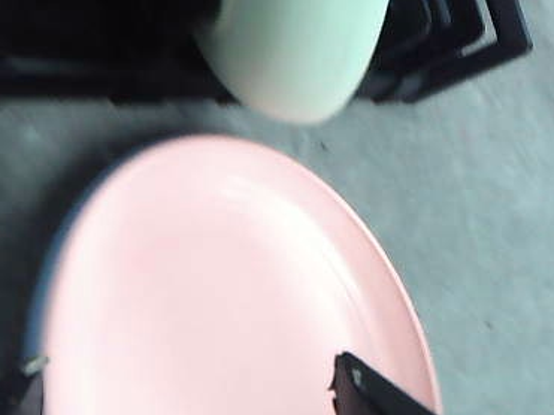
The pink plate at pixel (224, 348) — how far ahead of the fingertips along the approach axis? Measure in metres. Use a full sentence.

Measured along the approach axis, the fingertips are short of the pink plate at pixel (224, 348) by 0.15 m.

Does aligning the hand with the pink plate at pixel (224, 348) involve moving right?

Yes

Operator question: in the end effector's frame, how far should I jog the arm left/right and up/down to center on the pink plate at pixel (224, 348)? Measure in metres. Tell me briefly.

The gripper should go 0.01 m right and 0.09 m down.

